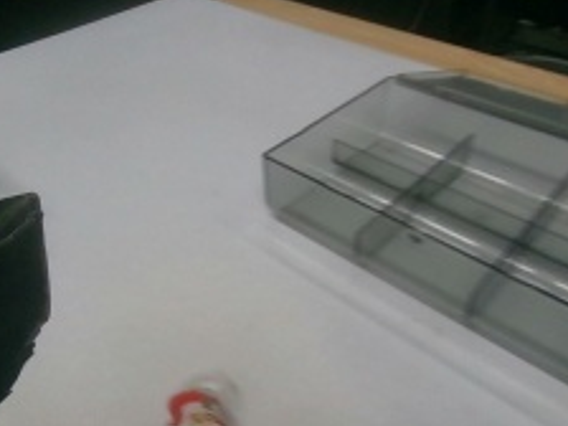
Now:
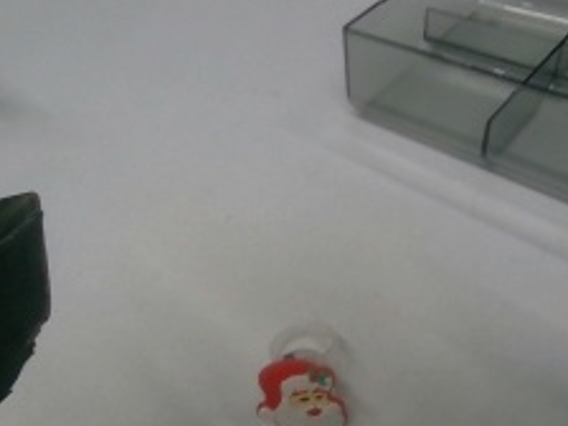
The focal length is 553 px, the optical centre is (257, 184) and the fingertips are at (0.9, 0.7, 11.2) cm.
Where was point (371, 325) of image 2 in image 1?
[258, 375]
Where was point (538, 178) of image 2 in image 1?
[395, 277]
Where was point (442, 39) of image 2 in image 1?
[346, 163]
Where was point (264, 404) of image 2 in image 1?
[170, 423]
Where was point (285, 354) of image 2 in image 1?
[189, 389]
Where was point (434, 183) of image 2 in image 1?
[323, 274]
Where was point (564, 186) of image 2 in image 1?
[411, 283]
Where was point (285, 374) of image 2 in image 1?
[185, 400]
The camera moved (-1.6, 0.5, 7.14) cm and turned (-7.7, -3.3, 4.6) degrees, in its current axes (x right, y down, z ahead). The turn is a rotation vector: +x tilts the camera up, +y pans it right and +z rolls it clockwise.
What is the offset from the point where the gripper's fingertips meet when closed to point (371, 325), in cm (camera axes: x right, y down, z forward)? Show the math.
Match in image 1: (258, 375)
Lens distortion: small
Without the rotation = (258, 375) rotated by (7.7, 3.3, -4.6) degrees = (301, 294)
Shift in x = 301 − 371 = -70 px
Pixels from centre = 301 − 257 = 44 px
Depth = (focal length × move right − pixels from centre × move ahead) / shift = (553 × (-1.6) − 44 × 7.14) / (-70) = (-884.8 − 314.16) / (-70) = -1198.96 / (-70) = 17.1 cm
Right of the camera = (x − centre x) × depth / focal length = (371 − 257) × 17.1 / 553 = 3.5 cm
Down from the camera = (y − centre y) × depth / focal length = (325 − 184) × 17.1 / 553 = 4.4 cm
Offset = (right, down, depth) − fingertips = (3.5, 4.4, 17.1) − (0.9, 0.7, 11.2) = (2.6, 3.7, 5.9) cm
Would closing now pinch that exact spot? no
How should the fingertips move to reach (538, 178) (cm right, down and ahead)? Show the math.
Match in image 1: (395, 277)
Lens distortion: small
Without the rotation = (395, 277) rotated by (7.7, 3.3, -4.6) degrees = (432, 190)
Shift in x = 432 − 538 = -106 px
Pixels from centre = 432 − 257 = 175 px
Depth = (focal length × move right − pixels from centre × move ahead) / shift = (553 × (-1.6) − 175 × 7.14) / (-106) = (-884.8 − 1249.5) / (-106) = -2134.3 / (-106) = 20.1 cm
Right of the camera = (x − centre x) × depth / focal length = (538 − 257) × 20.1 / 553 = 10.2 cm
Down from the camera = (y − centre y) × depth / focal length = (178 − 184) × 20.1 / 553 = -0.2 cm
Offset = (right, down, depth) − fingertips = (10.2, -0.2, 20.1) − (0.9, 0.7, 11.2) = (9.3, -0.9, 8.9) cm
Would closing now pinch that exact spot? no
